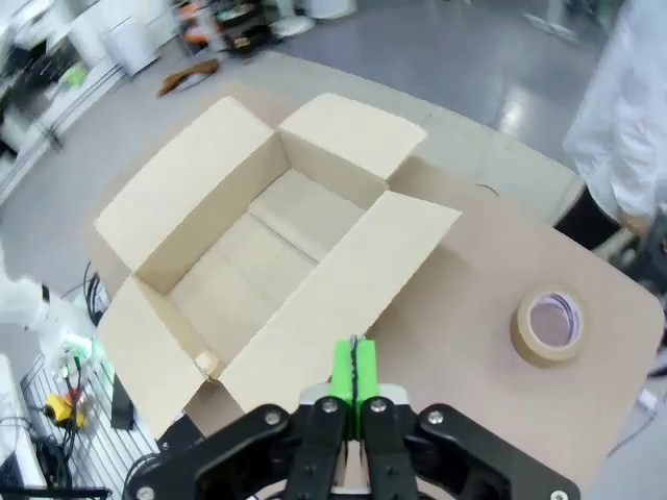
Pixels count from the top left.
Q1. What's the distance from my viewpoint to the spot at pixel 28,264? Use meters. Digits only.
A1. 2.193

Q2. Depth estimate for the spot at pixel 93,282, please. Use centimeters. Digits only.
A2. 84.3

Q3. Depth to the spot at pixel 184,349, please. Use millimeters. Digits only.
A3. 462

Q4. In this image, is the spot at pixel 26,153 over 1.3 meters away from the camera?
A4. yes

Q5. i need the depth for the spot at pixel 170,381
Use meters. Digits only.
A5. 0.444

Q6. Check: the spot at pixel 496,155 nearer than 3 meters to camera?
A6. yes

